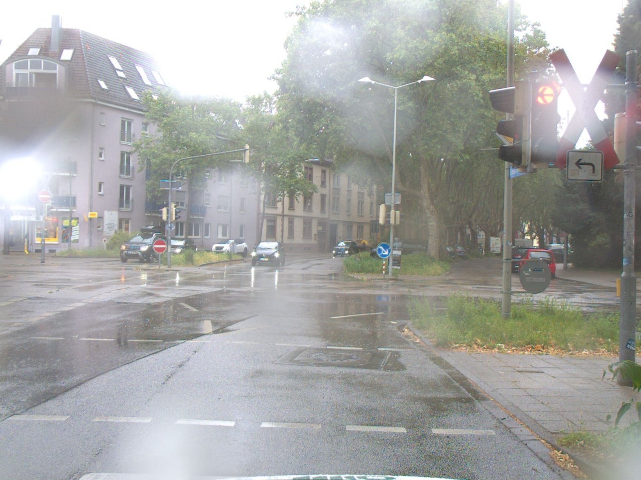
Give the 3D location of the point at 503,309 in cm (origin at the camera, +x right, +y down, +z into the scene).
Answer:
(334, 121, 1184)

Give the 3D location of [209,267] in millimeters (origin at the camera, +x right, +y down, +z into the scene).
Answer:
(-5880, 1371, 34070)

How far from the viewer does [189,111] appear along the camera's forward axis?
51.5 metres

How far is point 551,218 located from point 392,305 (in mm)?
20655

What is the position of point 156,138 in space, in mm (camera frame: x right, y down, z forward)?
(-13310, -7811, 52034)

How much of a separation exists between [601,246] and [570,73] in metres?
41.8

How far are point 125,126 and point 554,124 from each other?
52.9m

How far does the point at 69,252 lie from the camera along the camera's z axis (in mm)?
44560

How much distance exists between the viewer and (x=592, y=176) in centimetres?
706

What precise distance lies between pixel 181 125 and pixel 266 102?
46.6ft

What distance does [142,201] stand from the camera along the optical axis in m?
57.4

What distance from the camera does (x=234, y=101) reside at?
58591mm

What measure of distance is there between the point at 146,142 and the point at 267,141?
47.3 ft

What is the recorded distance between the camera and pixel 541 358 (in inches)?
343

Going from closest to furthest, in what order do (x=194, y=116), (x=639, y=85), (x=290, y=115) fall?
(x=639, y=85) < (x=290, y=115) < (x=194, y=116)

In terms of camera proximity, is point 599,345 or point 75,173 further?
point 75,173

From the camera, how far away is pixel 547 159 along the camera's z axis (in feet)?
23.1

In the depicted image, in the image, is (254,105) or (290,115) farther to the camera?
(254,105)

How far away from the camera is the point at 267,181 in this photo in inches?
2545

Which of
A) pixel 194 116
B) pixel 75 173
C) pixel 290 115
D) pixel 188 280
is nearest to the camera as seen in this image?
pixel 188 280

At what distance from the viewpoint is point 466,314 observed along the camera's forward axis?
11.0m

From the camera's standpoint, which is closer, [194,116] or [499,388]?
[499,388]

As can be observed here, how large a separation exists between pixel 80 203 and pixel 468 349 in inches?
1907
